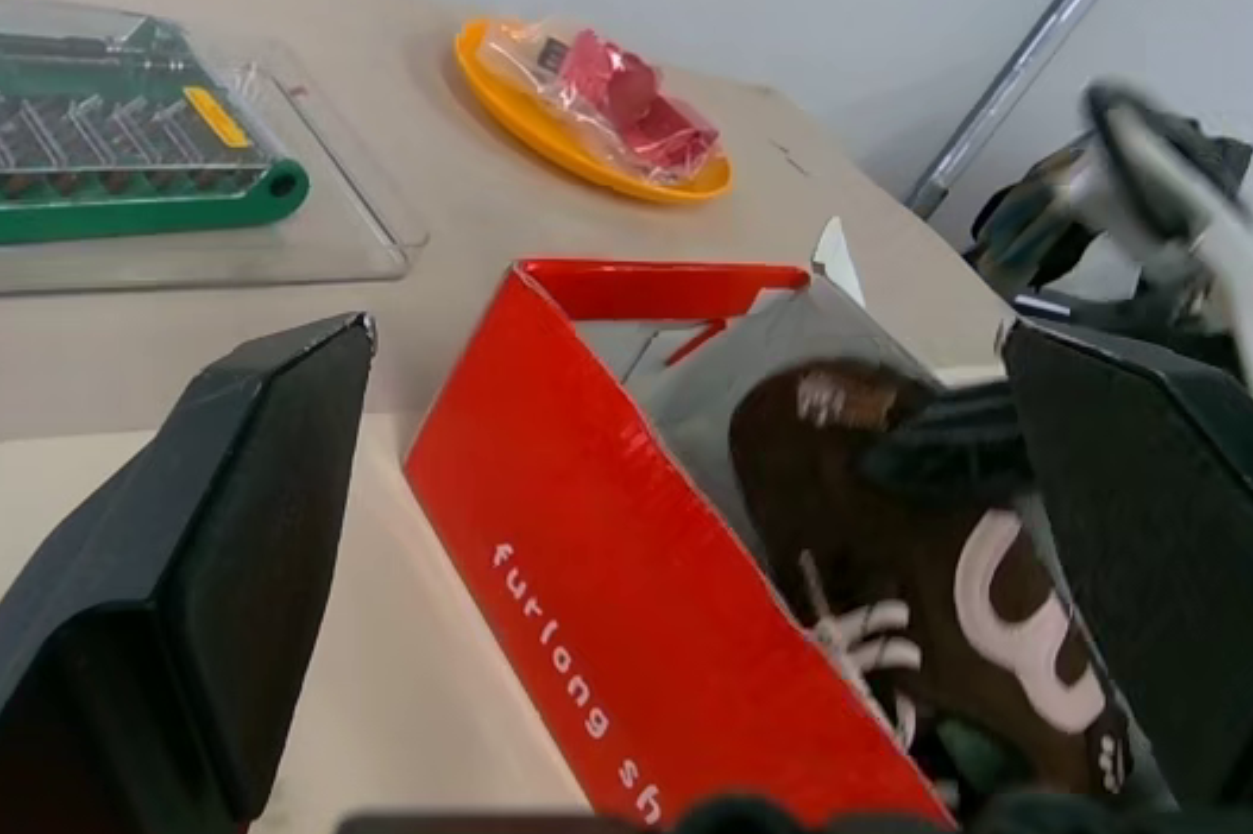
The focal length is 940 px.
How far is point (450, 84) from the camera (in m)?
0.531
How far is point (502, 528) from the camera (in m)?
0.261
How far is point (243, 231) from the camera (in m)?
0.338
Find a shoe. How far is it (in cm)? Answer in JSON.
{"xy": [923, 590], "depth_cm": 26.0}
